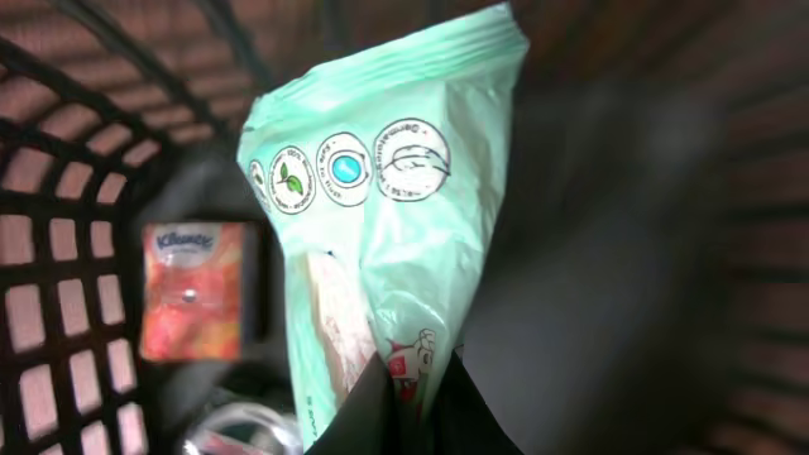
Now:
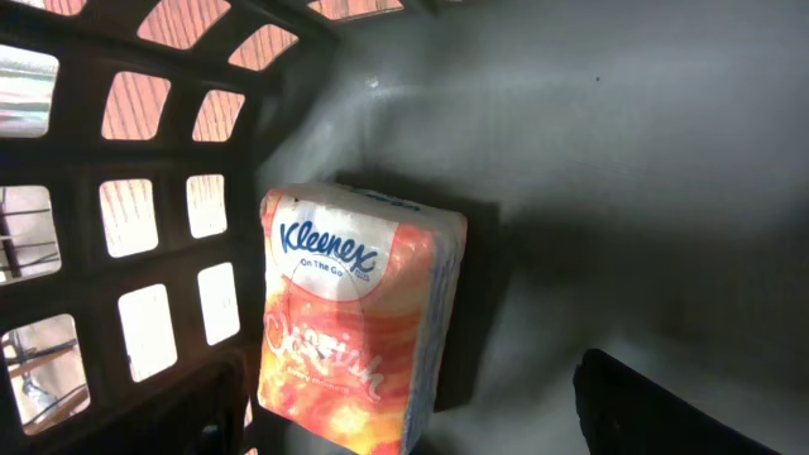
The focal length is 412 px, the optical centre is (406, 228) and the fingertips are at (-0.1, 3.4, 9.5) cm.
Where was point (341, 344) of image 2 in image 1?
[199, 287]
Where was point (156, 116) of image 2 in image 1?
[81, 186]
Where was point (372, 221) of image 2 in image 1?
[209, 224]
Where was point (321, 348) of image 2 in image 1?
[185, 296]
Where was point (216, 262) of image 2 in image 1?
[109, 273]
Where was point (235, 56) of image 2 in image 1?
[127, 158]
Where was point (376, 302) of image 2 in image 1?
[214, 262]
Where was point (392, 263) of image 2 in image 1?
[222, 240]
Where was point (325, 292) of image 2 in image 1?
[185, 263]
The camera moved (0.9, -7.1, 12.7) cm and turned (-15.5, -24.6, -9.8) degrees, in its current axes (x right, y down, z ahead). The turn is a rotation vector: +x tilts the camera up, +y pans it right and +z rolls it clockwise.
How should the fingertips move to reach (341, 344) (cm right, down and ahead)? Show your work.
In image 1: (199, 287)
Lens distortion: small
With the camera's turn undone = (199, 287) rotated by (15.5, 24.6, 9.8) degrees = (394, 155)
Parallax in y = 155 - 344 = -189 px
Pixels from centre = 155 - 228 = -73 px
Depth = (focal length * move down - pixels from centre * move ahead) / parallax = (412 * (-7.1) - (-73) * 12.7) / (-189) = (-2925.2 - (-927.1)) / (-189) = -1998.1 / (-189) = 10.6 cm
Right of the camera = (x - centre x) * depth / focal length = (341 - 406) * 10.6 / 412 = -1.7 cm
Down from the camera = (y - centre y) * depth / focal length = (344 - 228) * 10.6 / 412 = 3.0 cm
Offset = (right, down, depth) - fingertips = (-1.7, 3.0, 10.6) - (-0.1, 3.4, 9.5) = (-1.6, -0.4, 1.1) cm
Between the fingers? maybe
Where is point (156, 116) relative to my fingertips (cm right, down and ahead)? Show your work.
In image 1: (81, 186)
Lens distortion: small
With the camera's turn undone = (81, 186) rotated by (15.5, 24.6, 9.8) degrees = (311, 52)
Parallax in x = 311 - 156 = 155 px
Pixels from centre = 311 - 406 = -95 px
Depth = (focal length * move right - pixels from centre * move ahead) / parallax = (412 * 0.9 - (-95) * 12.7) / 155 = (370.8 - (-1206.5)) / 155 = 1577.3 / 155 = 10.2 cm
Right of the camera = (x - centre x) * depth / focal length = (156 - 406) * 10.2 / 412 = -6.2 cm
Down from the camera = (y - centre y) * depth / focal length = (116 - 228) * 10.2 / 412 = -2.8 cm
Offset = (right, down, depth) - fingertips = (-6.2, -2.8, 10.2) - (-0.1, 3.4, 9.5) = (-6.1, -6.2, 0.7) cm
Between the fingers? no
